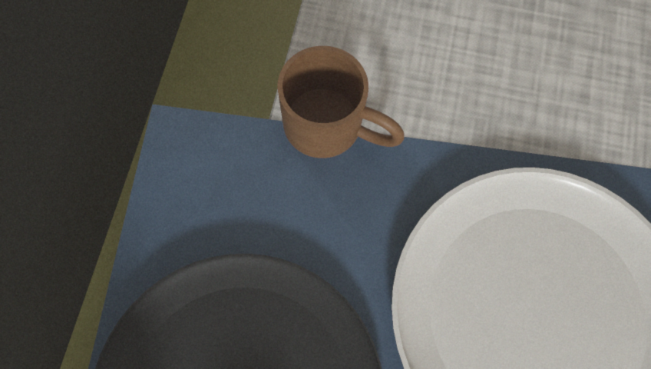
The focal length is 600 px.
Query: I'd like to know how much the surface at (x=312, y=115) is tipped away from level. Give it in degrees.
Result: 0
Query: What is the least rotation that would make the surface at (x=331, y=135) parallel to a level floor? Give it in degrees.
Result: 89
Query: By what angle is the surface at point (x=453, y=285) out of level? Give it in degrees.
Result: 0
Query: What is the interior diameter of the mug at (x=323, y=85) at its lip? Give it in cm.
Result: 6.3
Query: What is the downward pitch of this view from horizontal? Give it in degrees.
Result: 72
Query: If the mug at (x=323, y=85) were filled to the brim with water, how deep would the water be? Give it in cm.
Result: 6.6
